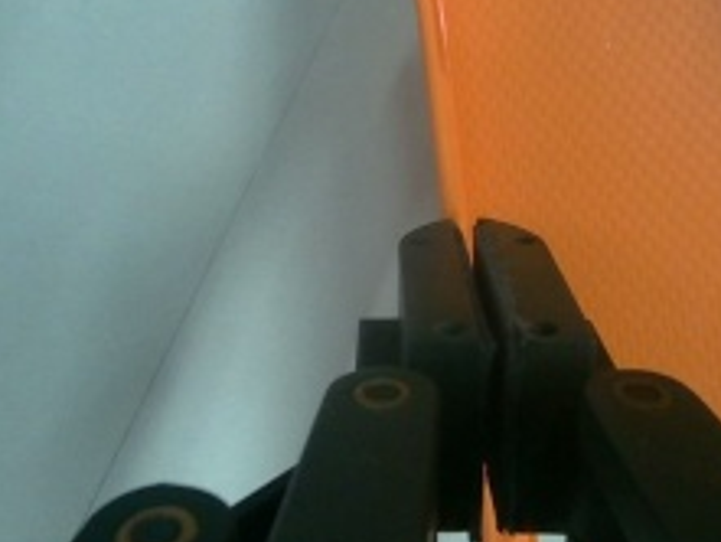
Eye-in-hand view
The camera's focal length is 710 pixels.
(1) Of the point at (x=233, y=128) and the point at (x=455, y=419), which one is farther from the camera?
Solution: The point at (x=233, y=128)
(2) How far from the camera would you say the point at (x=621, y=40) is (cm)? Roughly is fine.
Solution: 10cm
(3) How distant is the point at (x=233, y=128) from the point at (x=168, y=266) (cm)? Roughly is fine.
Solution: 3cm
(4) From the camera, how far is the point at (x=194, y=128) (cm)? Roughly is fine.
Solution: 15cm
